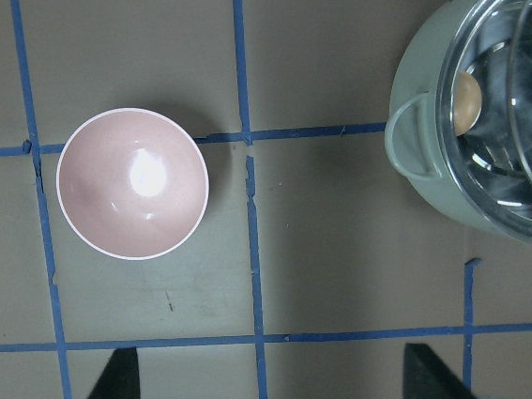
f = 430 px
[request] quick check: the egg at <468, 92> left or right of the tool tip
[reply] right
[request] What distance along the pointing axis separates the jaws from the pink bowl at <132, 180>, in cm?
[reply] 32.6 centimetres
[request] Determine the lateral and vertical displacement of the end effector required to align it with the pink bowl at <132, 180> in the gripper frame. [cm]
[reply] left: 12.5 centimetres, up: 4.6 centimetres
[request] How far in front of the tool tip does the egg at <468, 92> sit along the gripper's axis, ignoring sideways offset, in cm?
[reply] 24.2 centimetres
